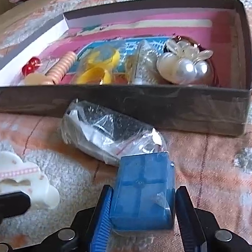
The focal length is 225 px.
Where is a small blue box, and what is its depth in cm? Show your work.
Location: (143, 193)
Opposite edges: (113, 191), (174, 191)
Apparent span = 174 − 113 = 61 px
Physical span ≈ 3.1 cm
Distance from the camera = focal length × physical span / apparent span = 225 × 3.1 / 61 = 11.4 cm
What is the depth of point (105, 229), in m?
0.09
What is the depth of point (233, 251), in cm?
6.6
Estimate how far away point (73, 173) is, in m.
0.16
